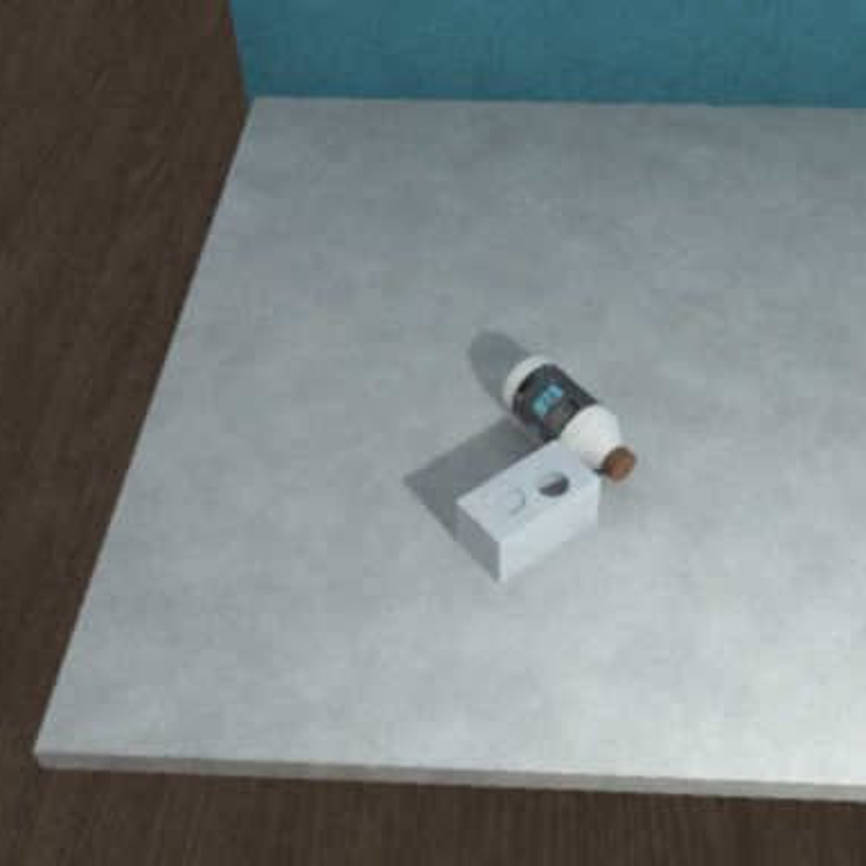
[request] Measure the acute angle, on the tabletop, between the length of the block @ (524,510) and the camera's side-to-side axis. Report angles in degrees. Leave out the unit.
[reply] 37
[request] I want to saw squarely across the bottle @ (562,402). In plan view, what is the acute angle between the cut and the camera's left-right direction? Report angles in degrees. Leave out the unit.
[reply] 33
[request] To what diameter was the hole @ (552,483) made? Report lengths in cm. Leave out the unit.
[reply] 3
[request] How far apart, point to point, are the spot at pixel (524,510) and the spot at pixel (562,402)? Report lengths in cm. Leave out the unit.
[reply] 13
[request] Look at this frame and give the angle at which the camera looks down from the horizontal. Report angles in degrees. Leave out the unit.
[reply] 47
